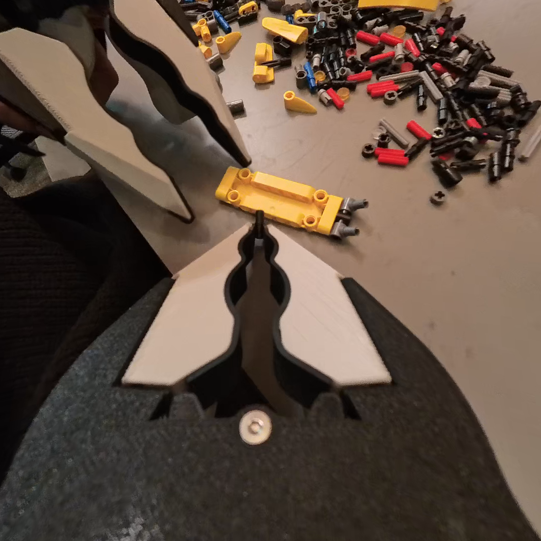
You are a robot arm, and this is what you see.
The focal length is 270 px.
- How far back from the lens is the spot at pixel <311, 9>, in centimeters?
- Approximately 19.9 cm
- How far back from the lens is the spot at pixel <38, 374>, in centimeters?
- Approximately 15.7 cm
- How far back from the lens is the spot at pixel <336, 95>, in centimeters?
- Approximately 17.2 cm
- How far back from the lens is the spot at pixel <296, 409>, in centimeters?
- Approximately 13.6 cm
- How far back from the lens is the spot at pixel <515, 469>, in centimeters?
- Approximately 11.9 cm
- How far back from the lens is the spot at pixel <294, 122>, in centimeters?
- Approximately 17.8 cm
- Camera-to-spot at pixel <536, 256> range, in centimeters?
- Approximately 13.7 cm
